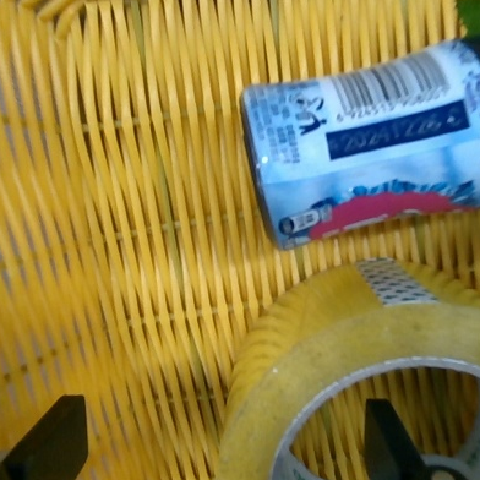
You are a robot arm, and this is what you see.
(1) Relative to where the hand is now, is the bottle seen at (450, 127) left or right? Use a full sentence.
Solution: With the gripper as reference, the bottle sits to the right.
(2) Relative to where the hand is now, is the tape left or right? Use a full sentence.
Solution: With the gripper as reference, the tape sits to the right.
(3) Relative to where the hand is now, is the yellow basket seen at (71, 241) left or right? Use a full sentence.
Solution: With the gripper as reference, the yellow basket sits to the left.
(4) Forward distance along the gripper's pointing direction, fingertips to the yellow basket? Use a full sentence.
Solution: Projected onto the approach axis, the distance from the fingertips to the yellow basket comes to 0.6 centimetres.
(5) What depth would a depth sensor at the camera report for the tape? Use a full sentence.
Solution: The scene depth at the tape is 12.2 centimetres.
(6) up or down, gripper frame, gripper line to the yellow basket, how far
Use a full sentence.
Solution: The TCP, moving up or down in the tool frame to center on the yellow basket, needs to go 5.8 centimetres up.
